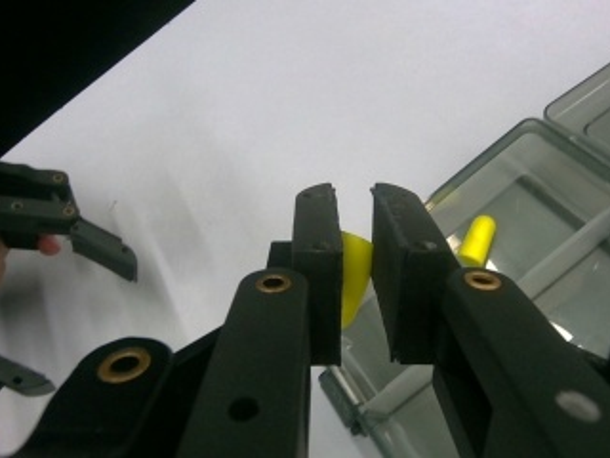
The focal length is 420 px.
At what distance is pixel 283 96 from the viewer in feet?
0.949

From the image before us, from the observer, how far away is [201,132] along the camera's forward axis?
0.306 m

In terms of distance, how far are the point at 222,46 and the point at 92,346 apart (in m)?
0.244

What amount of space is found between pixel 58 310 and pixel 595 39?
0.368 meters

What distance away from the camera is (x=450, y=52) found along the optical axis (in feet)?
0.819

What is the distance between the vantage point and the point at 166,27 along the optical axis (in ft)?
1.266

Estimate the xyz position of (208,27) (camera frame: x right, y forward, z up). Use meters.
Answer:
(-0.083, 0.361, 0.174)

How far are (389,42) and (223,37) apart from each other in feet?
0.484

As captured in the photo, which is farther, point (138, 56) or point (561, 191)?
point (138, 56)

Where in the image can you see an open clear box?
(609,237)

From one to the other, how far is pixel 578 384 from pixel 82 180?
1.183 feet

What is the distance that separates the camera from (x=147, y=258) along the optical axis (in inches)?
10.78

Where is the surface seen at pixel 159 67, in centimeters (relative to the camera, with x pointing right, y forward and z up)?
(-12.5, 36.3, 13.9)

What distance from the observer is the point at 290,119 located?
0.909 feet

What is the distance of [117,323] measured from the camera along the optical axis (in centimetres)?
26.1

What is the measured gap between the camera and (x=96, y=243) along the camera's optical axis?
0.219 metres

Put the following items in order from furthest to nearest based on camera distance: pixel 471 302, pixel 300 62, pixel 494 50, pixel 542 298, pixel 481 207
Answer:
pixel 300 62
pixel 494 50
pixel 481 207
pixel 542 298
pixel 471 302

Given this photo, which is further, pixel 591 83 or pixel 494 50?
pixel 494 50
